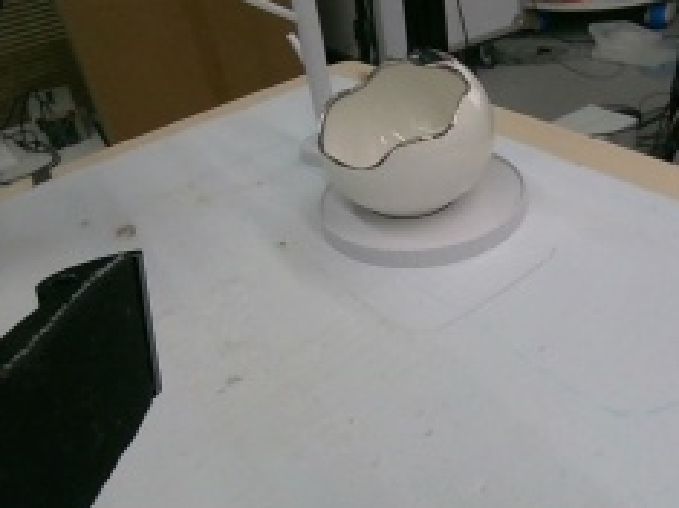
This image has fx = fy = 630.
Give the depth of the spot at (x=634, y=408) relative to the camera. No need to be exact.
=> 0.3 m
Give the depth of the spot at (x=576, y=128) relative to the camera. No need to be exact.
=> 1.6 m
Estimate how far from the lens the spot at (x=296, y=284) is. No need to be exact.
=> 0.5 m
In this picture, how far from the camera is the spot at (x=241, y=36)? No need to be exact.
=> 2.1 m
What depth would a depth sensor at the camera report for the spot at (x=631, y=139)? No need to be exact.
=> 1.7 m
